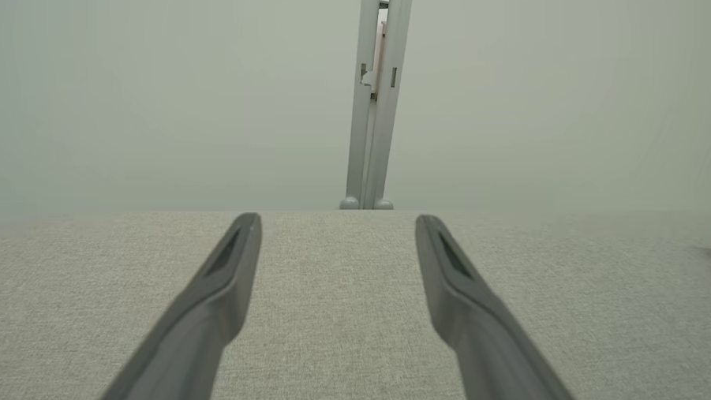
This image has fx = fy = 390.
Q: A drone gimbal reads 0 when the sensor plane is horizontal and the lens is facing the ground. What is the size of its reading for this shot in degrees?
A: 64 deg
